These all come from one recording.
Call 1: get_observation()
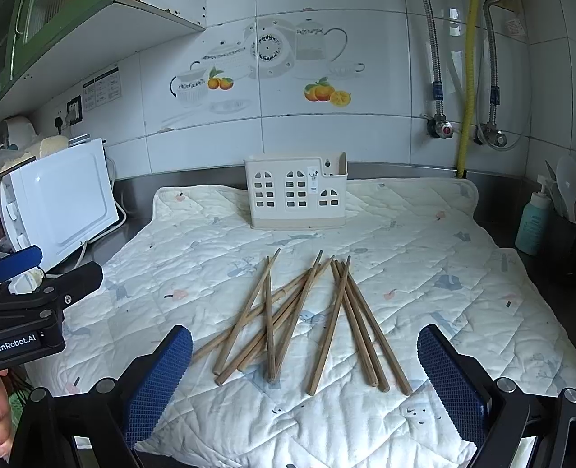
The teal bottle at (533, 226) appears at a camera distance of 38 centimetres.
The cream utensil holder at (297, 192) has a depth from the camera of 52 centimetres.
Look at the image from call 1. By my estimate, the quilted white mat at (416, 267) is 39 centimetres from the camera.
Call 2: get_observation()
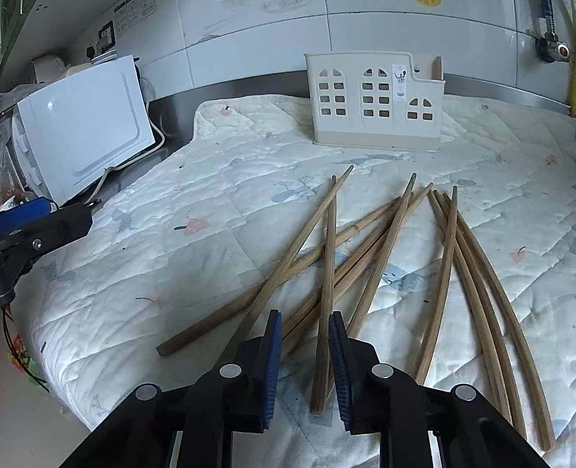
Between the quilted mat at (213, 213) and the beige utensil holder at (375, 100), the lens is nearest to the quilted mat.
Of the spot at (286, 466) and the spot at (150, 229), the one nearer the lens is the spot at (286, 466).
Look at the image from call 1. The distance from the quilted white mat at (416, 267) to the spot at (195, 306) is 33 centimetres.
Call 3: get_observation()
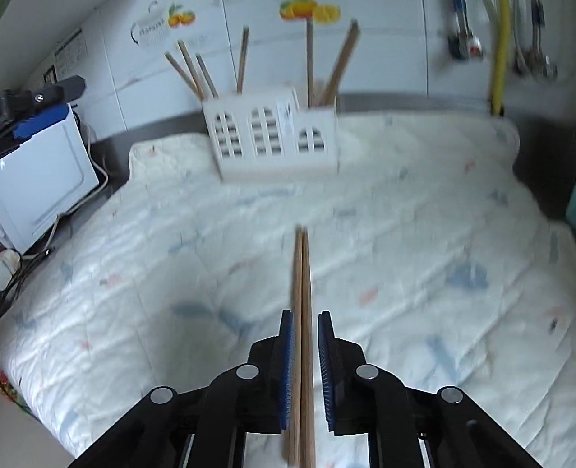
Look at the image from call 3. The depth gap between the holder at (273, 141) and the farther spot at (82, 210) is 17 centimetres.
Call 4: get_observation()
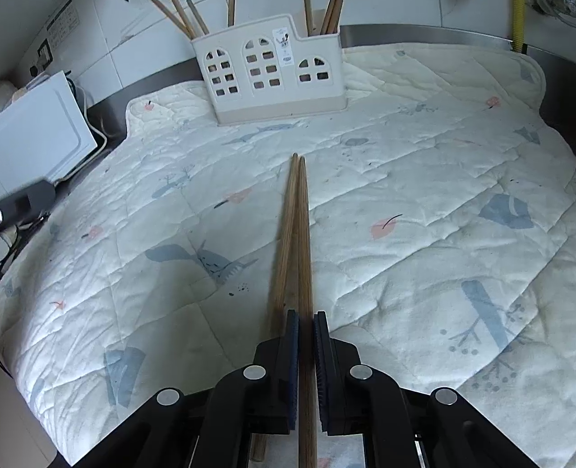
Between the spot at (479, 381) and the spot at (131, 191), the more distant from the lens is the spot at (131, 191).
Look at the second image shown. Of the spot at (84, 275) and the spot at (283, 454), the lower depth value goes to the spot at (283, 454).
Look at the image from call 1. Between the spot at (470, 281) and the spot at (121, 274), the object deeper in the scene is the spot at (121, 274).
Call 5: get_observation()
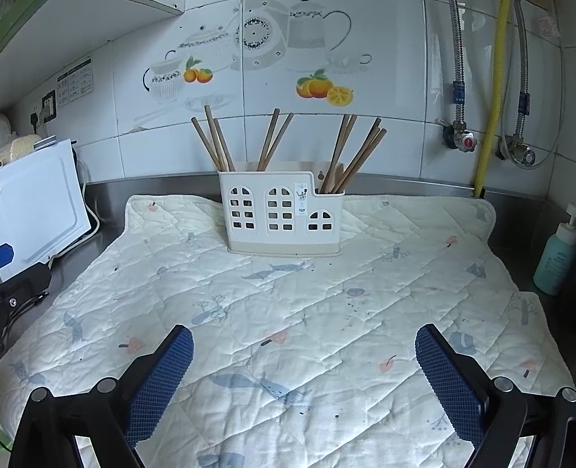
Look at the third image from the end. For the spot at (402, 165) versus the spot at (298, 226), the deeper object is the spot at (402, 165).
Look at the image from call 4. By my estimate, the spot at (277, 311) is 14 centimetres from the camera.
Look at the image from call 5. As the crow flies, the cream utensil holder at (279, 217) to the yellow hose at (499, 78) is 45 centimetres.
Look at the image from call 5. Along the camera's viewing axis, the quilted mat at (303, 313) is 33 centimetres out.
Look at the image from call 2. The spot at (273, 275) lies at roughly 19 centimetres from the camera.
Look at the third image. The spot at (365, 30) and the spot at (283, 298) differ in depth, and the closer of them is the spot at (283, 298).
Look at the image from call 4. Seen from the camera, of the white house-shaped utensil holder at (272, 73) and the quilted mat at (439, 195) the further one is the white house-shaped utensil holder.
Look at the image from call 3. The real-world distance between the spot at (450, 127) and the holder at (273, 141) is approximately 28 centimetres.
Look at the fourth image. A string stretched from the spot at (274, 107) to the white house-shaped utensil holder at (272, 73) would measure 5 centimetres.
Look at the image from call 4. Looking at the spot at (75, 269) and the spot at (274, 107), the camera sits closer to the spot at (75, 269).
